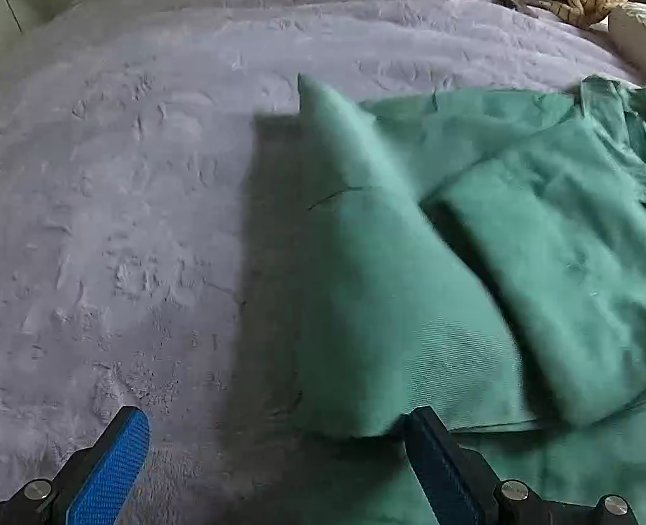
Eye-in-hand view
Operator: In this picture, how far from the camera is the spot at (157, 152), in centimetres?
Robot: Estimated at 24.2 cm.
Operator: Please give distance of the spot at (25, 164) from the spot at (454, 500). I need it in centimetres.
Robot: About 35.8 cm, straight-line.
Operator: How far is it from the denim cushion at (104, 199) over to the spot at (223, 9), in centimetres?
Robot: I don't see a denim cushion.
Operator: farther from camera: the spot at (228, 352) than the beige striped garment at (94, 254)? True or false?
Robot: I can't spot any beige striped garment.
